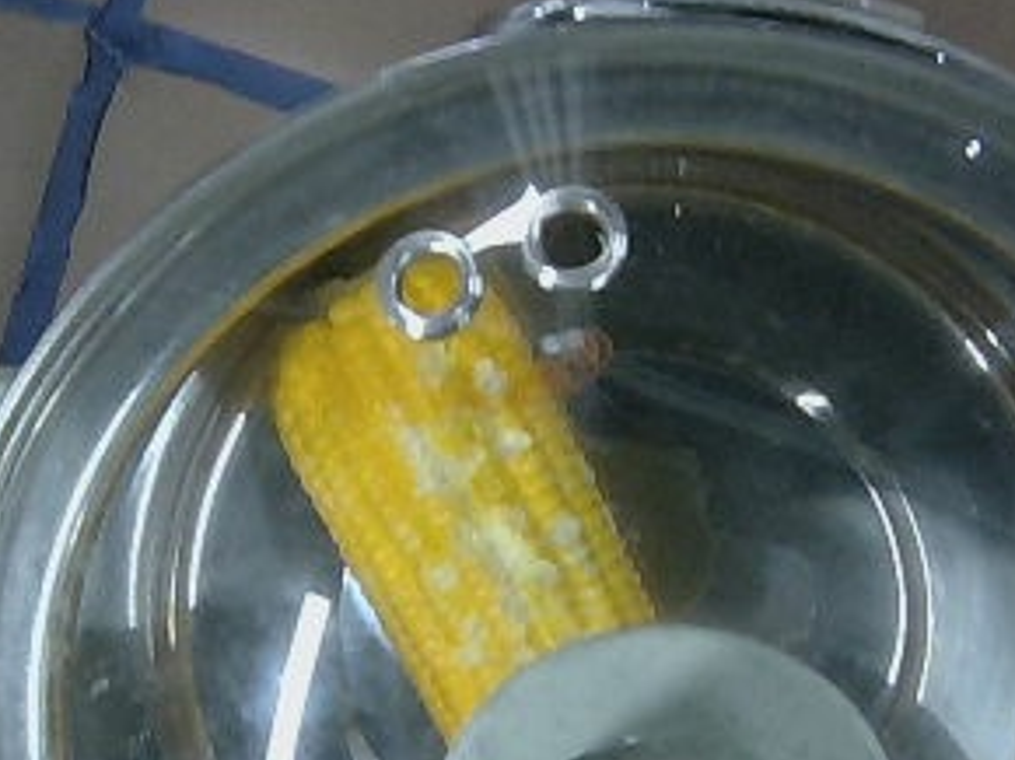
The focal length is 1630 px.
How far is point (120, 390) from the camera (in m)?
0.261
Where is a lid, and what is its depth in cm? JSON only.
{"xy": [663, 628], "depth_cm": 22.7}
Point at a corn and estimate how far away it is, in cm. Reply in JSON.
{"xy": [439, 453], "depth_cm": 29.2}
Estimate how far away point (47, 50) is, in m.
0.377
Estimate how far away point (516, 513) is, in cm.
29.5
